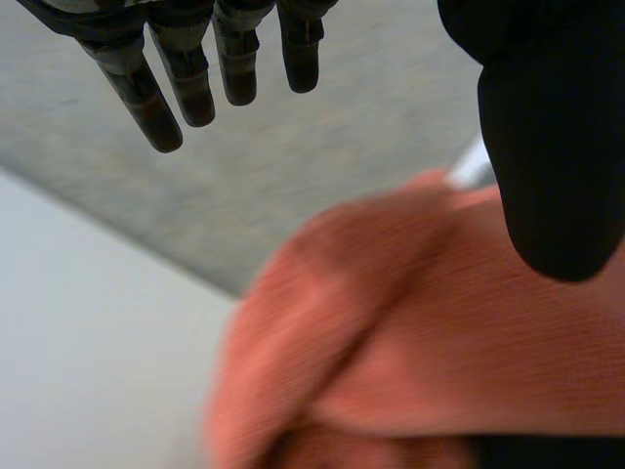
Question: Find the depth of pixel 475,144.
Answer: 53.9 cm

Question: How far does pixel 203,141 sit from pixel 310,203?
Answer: 16.5 cm

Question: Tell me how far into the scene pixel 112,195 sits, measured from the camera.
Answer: 51.3 cm

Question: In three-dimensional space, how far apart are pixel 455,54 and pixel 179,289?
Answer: 49.4 cm

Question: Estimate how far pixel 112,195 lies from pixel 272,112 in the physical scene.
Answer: 24.2 cm

